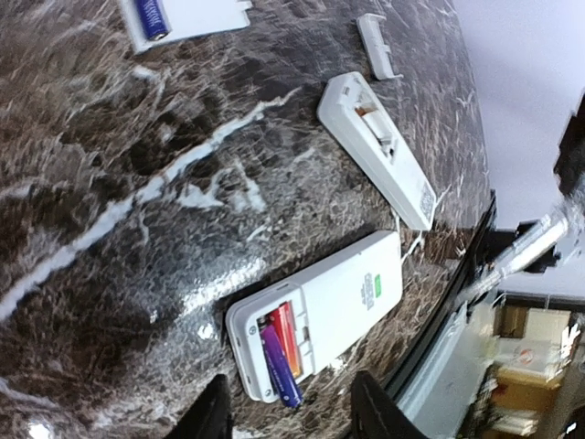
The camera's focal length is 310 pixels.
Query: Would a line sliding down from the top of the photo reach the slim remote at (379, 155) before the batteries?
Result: yes
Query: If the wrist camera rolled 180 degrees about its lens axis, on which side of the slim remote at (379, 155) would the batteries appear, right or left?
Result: right
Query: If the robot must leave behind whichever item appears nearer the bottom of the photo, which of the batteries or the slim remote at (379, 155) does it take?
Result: the slim remote
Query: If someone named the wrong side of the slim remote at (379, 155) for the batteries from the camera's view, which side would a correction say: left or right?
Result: left
